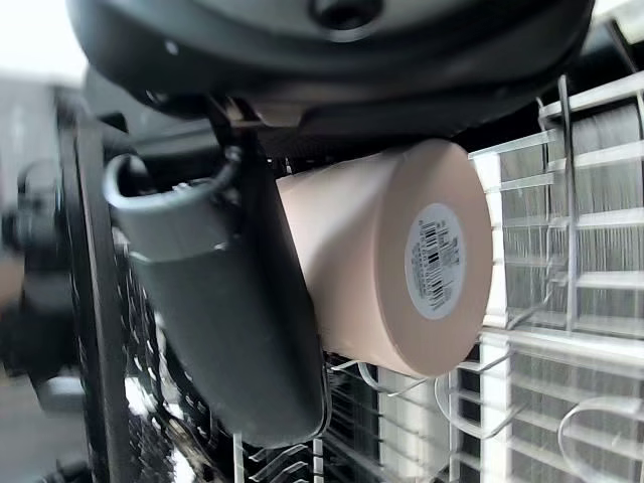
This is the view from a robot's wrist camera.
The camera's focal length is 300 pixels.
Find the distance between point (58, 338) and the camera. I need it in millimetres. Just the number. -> 163
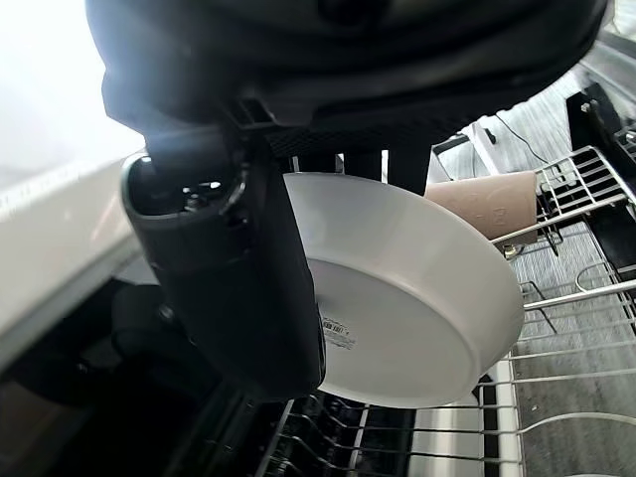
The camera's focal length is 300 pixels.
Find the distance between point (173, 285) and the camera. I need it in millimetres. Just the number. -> 60
